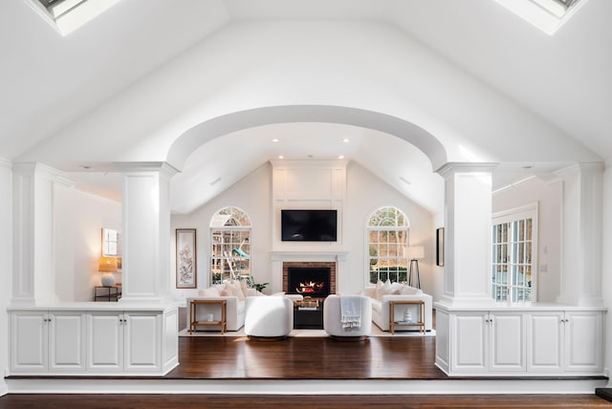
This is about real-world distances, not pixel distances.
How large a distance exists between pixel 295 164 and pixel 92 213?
201 inches

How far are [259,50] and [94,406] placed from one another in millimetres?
4031

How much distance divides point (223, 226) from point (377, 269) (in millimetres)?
3986

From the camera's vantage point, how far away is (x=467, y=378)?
522cm

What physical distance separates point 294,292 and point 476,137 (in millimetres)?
7527

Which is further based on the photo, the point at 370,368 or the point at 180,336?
the point at 180,336

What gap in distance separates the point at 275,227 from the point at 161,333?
22.4ft

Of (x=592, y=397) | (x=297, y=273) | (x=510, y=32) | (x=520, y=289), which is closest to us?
(x=510, y=32)

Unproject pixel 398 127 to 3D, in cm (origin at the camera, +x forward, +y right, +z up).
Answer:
(576, 107, 90)

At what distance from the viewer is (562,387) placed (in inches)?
207

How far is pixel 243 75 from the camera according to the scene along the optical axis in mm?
5535

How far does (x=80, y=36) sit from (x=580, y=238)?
5.33m

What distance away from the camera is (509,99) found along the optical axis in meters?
5.46

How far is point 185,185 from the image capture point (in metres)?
9.77

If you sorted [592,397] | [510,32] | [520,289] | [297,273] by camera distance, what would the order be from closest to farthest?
[510,32], [592,397], [520,289], [297,273]

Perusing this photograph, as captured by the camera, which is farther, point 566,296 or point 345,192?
point 345,192

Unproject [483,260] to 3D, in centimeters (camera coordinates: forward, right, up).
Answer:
(540, 194, -61)

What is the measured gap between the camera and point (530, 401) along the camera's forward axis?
4969 mm

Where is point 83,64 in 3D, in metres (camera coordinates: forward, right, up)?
(4.48, -2.01, 1.27)

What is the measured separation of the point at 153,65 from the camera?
5.35 meters

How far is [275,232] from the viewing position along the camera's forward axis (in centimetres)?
1202

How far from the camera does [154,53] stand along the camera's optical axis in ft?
16.8

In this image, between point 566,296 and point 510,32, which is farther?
point 566,296
